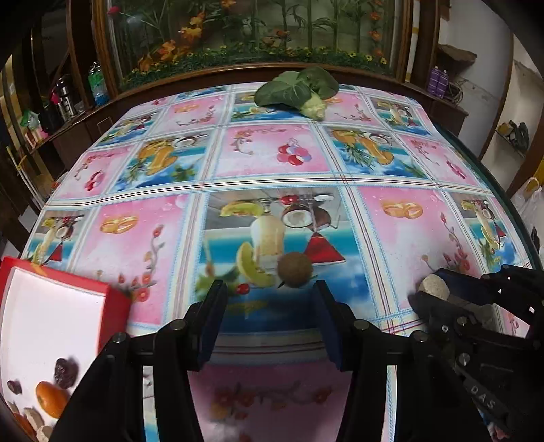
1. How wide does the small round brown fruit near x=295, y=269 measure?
2.6cm
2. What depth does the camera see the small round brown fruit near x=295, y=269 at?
14.4cm
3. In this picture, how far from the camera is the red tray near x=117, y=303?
10.9cm
